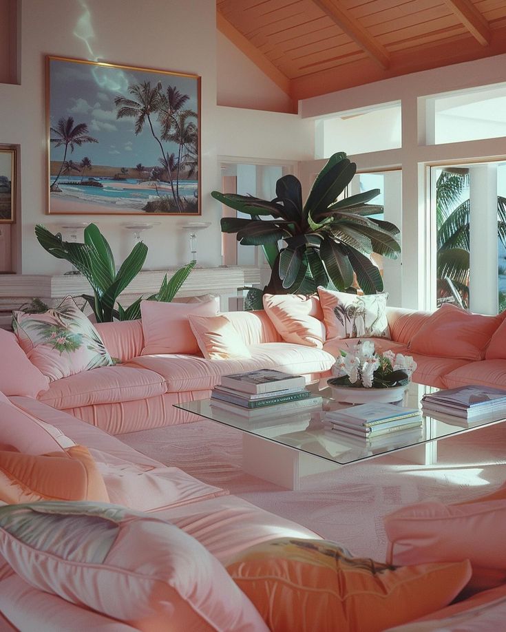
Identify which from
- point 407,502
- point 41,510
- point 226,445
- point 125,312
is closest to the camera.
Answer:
point 41,510

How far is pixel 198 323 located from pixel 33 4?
3342 millimetres

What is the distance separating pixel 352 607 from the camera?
1.21 meters

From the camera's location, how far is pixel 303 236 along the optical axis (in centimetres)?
652

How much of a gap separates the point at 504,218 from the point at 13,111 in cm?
431

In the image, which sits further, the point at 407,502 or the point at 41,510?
the point at 407,502

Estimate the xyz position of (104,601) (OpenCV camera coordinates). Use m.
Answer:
(-0.21, 0.41, 1.06)

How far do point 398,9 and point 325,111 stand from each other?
56.6 inches

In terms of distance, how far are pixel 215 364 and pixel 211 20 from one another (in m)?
4.03

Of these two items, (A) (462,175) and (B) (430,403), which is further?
(A) (462,175)

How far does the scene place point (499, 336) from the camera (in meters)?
4.85

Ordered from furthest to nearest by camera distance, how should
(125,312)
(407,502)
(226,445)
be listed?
(125,312)
(226,445)
(407,502)

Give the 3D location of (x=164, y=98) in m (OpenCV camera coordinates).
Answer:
(-0.85, -2.09, 7.06)

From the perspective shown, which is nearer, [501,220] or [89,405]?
[89,405]

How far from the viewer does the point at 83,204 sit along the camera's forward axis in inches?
264

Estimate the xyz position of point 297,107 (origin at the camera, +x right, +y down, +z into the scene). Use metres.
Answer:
(0.49, -2.31, 8.10)

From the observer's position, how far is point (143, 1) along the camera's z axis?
6.89 metres

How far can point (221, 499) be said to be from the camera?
250cm

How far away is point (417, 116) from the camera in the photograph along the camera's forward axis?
22.1 feet

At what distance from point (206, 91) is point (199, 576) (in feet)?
22.3

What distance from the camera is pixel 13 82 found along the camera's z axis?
253 inches

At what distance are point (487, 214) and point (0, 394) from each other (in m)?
4.79

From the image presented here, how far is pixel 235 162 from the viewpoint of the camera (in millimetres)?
7727
